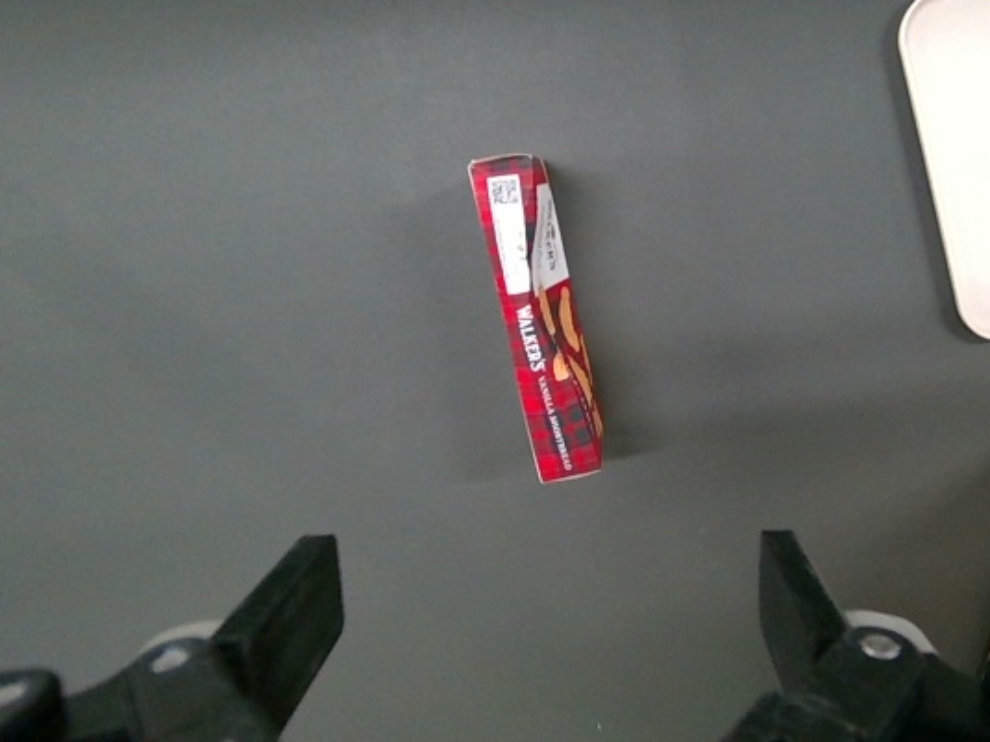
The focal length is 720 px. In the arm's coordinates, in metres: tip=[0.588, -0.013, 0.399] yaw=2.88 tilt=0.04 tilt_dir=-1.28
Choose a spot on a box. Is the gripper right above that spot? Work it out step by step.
Box: pixel (541, 317)
Going straight down, the gripper lands at: (589, 307)
Error right in the picture ~ -0.028 m
Error up in the picture ~ 0.007 m
Picture right, in the arm's axes = (cos(yaw), sin(yaw)) = (cos(2.88), sin(2.88)) = (-0.966, 0.259)
Picture up, in the arm's axes = (-sin(yaw), cos(yaw)) = (-0.259, -0.966)
Move = error right * picture right + error up * picture up = -0.028 * (-0.966, 0.259) + 0.007 * (-0.259, -0.966) = (0.025, -0.014) m
Goal = tip + move = (0.588, -0.013) + (0.025, -0.014) = (0.613, -0.027) m
Distance to move = sqrt(0.025**2 + (-0.014)**2) = 0.029 m
Lined up (within 0.02 m)? 0.029 >= 0.02, so no
